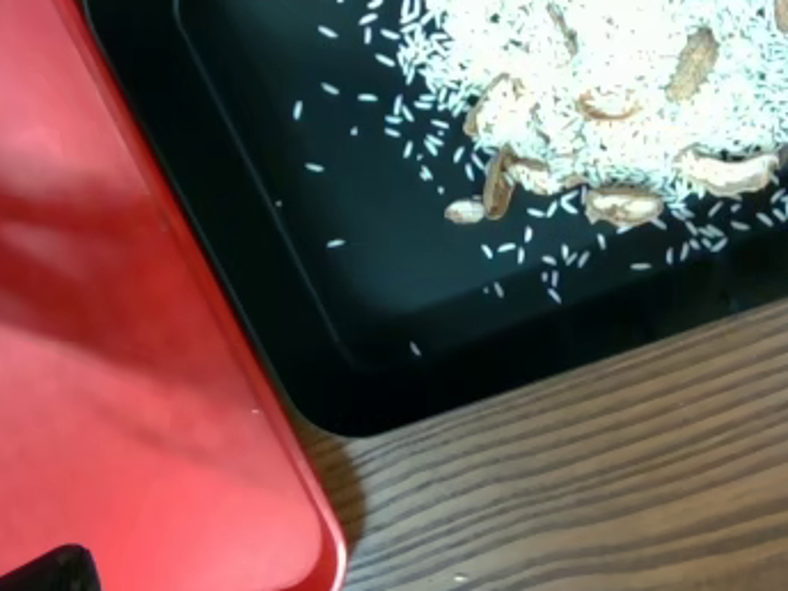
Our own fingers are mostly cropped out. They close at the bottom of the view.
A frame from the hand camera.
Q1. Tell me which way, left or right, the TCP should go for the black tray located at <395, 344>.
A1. left

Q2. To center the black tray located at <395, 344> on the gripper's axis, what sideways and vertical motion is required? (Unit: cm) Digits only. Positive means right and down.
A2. [-2.6, 6.5]

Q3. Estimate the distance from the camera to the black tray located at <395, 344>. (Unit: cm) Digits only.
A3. 30.0

